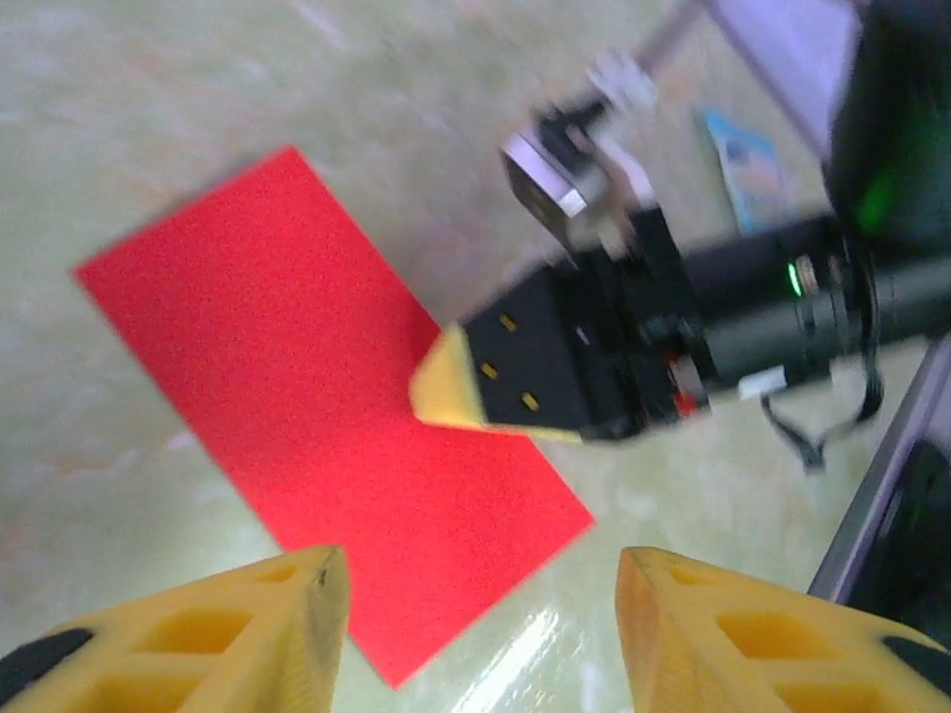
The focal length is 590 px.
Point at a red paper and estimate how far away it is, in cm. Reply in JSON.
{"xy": [256, 303], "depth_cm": 24.8}
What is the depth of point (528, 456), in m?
0.277
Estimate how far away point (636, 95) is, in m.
0.220
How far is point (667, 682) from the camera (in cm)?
7.2
